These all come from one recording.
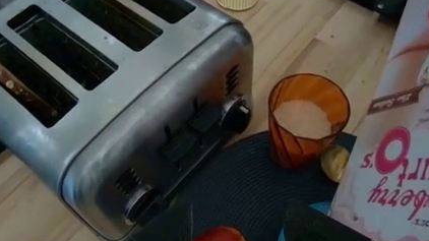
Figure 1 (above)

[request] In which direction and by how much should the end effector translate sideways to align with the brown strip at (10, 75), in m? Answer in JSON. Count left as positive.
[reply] {"left_m": 0.197}
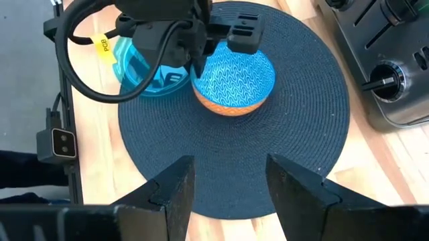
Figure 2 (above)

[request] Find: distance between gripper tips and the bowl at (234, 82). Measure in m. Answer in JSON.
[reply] {"value_m": 0.214}
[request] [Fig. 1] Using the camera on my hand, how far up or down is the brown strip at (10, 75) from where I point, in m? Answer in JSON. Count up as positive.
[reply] {"up_m": 0.025}
